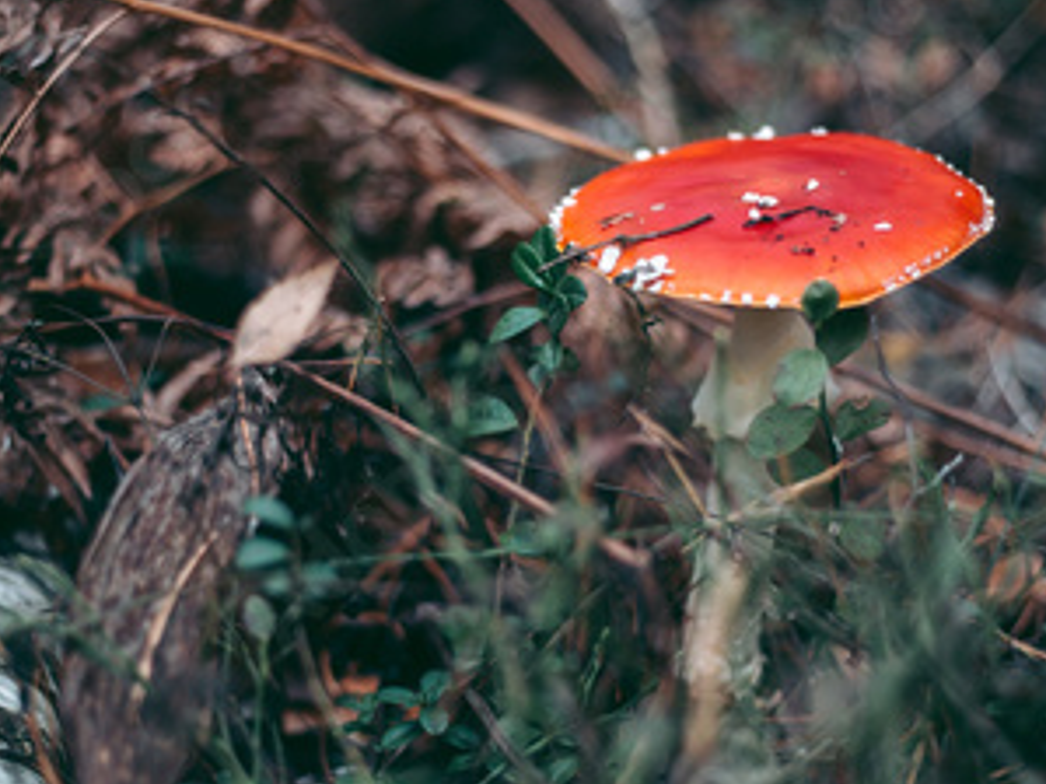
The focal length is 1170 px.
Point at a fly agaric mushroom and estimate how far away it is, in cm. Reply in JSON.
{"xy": [764, 271], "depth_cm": 28.8}
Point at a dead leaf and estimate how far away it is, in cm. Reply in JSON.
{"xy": [281, 316], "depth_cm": 33.4}
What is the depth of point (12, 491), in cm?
33.0
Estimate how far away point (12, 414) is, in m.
0.320
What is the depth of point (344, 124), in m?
0.432
